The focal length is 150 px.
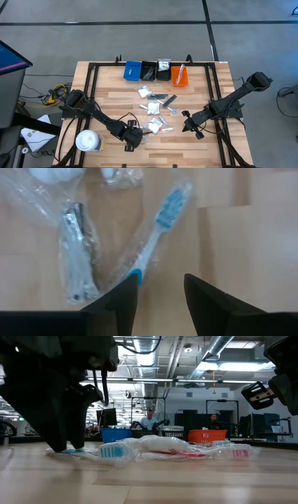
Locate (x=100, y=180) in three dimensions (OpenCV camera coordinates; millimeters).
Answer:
(-40, -59, 122)

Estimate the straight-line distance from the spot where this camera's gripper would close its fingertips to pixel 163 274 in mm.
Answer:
14

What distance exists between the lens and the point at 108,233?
0.123 metres

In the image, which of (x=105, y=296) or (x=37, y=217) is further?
(x=37, y=217)

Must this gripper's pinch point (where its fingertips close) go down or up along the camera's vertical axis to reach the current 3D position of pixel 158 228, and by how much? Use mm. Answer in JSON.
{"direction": "up", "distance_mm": 39}

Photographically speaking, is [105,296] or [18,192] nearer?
[105,296]

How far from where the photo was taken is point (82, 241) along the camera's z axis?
12.2 cm

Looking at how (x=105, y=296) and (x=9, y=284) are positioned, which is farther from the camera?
(x=9, y=284)

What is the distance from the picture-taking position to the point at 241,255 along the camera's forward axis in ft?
0.406

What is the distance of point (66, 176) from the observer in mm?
113

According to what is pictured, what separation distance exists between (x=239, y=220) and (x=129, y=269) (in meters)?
0.098

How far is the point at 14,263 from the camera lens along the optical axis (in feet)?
0.402

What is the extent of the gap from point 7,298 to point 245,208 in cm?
20.9

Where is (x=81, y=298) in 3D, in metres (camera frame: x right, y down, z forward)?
(-0.056, 0.037, 0.123)

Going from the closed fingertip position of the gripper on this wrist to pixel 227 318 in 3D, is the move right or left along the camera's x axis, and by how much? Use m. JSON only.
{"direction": "right", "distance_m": 0.020}

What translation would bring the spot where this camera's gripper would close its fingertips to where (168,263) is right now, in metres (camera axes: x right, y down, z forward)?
(0.005, -0.011, 0.014)

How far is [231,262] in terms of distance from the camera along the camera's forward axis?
4.88 inches

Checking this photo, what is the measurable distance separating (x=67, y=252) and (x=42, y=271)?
27mm

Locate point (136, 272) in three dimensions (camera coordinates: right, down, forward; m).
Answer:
(-0.010, 0.015, 0.116)

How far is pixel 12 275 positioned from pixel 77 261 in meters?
0.055

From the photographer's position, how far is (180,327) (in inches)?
4.90

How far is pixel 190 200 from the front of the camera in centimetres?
12.3

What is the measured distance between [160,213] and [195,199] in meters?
0.032

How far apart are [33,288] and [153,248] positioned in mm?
105

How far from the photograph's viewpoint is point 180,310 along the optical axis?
12.4 centimetres
